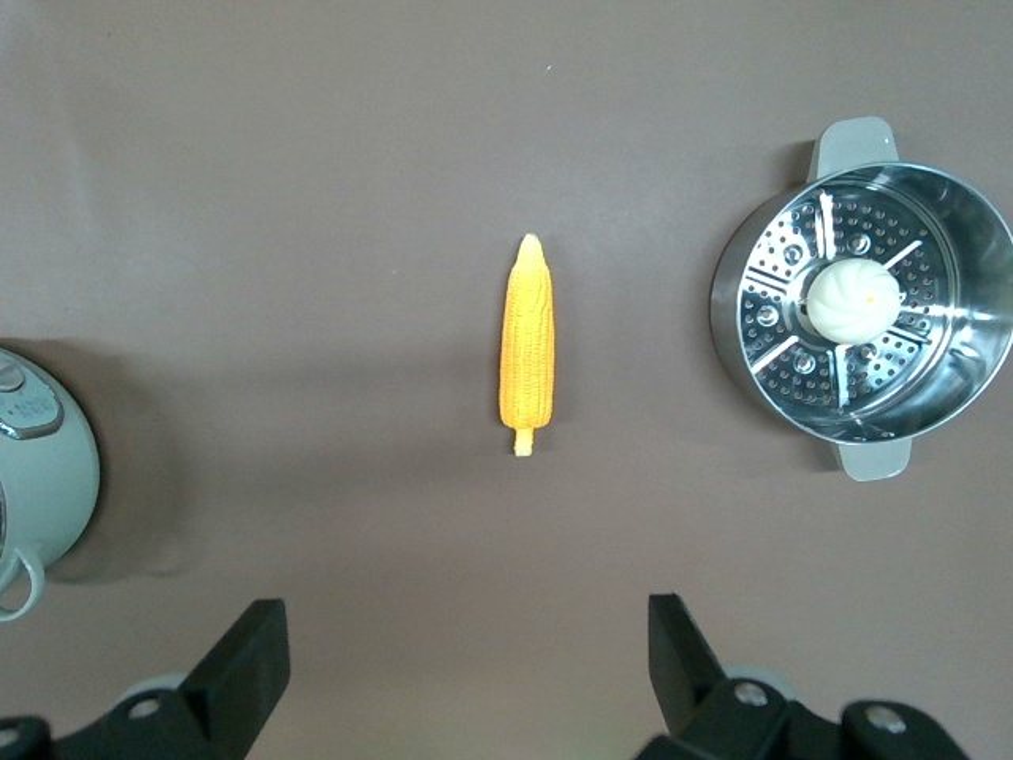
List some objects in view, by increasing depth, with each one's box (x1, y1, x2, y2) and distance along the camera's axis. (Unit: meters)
metal steamer pot: [711, 117, 1013, 481], 0.536 m
white egg: [806, 258, 901, 345], 0.541 m
yellow corn cob: [499, 234, 556, 456], 0.567 m

